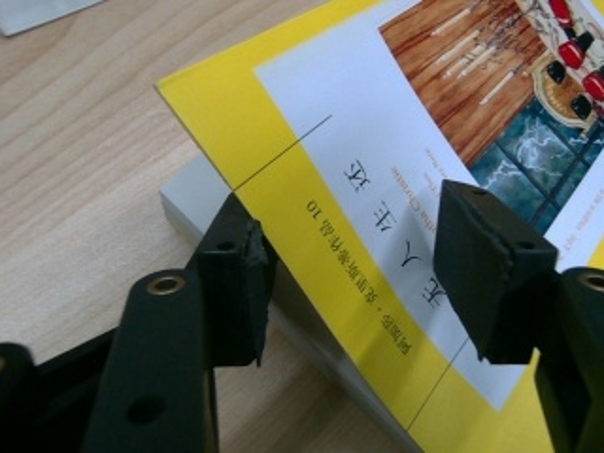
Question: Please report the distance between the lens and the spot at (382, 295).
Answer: 10.2 cm

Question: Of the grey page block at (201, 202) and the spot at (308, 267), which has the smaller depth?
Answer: The spot at (308, 267)

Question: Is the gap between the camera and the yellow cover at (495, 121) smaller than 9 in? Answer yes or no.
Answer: Yes

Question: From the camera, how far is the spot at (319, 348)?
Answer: 10.8 cm

